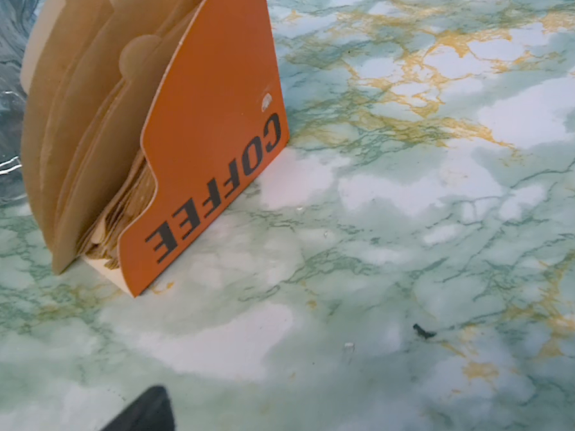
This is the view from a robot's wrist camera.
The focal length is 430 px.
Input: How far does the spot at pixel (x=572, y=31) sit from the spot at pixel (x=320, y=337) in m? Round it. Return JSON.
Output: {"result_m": 0.26}
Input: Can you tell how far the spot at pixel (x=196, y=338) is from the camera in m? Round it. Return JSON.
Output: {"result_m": 0.20}
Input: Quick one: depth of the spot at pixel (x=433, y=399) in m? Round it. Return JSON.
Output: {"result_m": 0.16}
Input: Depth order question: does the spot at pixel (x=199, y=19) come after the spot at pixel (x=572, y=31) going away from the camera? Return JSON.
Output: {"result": false}
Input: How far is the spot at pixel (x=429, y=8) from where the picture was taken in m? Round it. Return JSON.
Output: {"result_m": 0.31}
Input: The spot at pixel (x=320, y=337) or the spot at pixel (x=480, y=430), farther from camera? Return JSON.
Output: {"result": "spot at pixel (x=320, y=337)"}
